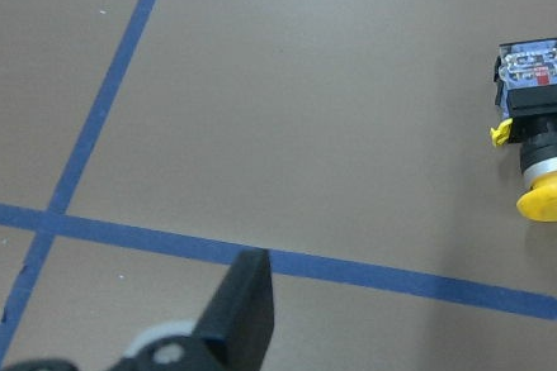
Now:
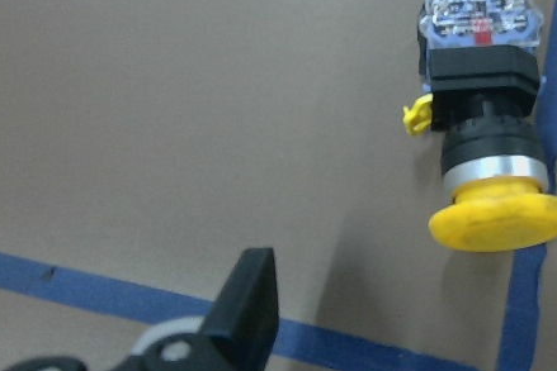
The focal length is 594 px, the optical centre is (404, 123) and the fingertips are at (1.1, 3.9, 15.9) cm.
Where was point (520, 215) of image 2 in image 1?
out of view
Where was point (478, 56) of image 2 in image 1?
[541, 92]
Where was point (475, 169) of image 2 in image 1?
[546, 166]
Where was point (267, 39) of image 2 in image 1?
[384, 86]
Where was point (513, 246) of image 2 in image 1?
out of view
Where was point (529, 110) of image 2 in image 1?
out of view
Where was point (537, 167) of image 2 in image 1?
out of view
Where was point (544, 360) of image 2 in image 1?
out of view
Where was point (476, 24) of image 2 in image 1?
[537, 71]
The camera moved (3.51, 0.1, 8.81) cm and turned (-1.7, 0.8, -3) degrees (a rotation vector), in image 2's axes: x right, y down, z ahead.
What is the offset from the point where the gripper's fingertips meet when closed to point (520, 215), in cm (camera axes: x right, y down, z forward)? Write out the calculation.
In image 1: out of view, so can't triangulate
Estimated depth ≈ 14.8 cm
Right of the camera = (x − centre x) × depth / focal length = (520 − 404) × 14.8 / 594 = 2.9 cm
Down from the camera = (y − centre y) × depth / focal length = (215 − 123) × 14.8 / 594 = 2.3 cm
From the fingertips = (right, down, depth) − fingertips = (2.9, 2.3, 14.8) − (1.1, 3.9, 15.9) = (1.8, -1.6, -1.1) cm
Between the fingers? maybe
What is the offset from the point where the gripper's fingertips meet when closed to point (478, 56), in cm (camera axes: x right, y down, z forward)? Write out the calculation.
In image 1: (541, 92)
Lens distortion: small
Corrected for the turn = (541, 92) rotated by (1.7, -0.8, 3) degrees = (534, 81)
Shift in x = 534 − 478 = 56 px
Pixels from centre = 534 − 404 = 130 px
Depth = (focal length × move right − pixels from centre × move ahead) / shift = (594 × 3.51 − 130 × 8.81) / 56 = (2084.94 − 1145.3) / 56 = 939.64 / 56 = 16.8 cm
Right of the camera = (x − centre x) × depth / focal length = (478 − 404) × 16.8 / 594 = 2.1 cm
Down from the camera = (y − centre y) × depth / focal length = (56 − 123) × 16.8 / 594 = -1.9 cm
From the fingertips = (right, down, depth) − fingertips = (2.1, -1.9, 16.8) − (1.1, 3.9, 15.9) = (1.0, -5.8, 0.9) cm
Between the fingers? no
